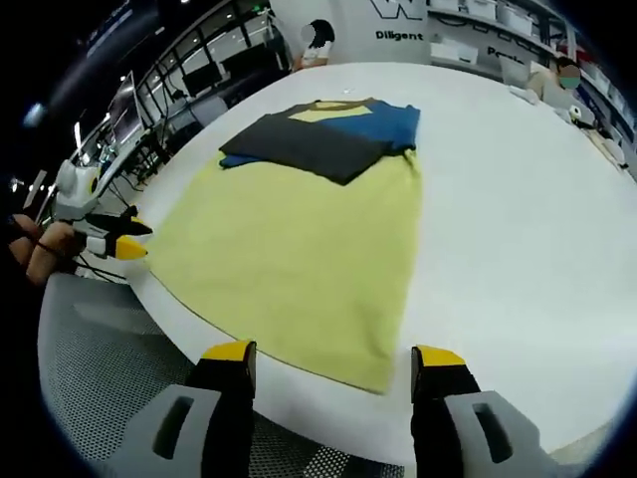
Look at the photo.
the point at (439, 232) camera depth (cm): 16
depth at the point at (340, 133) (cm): 27
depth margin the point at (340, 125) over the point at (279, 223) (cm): 8
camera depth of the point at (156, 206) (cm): 31
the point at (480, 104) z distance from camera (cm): 31
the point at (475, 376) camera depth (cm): 10
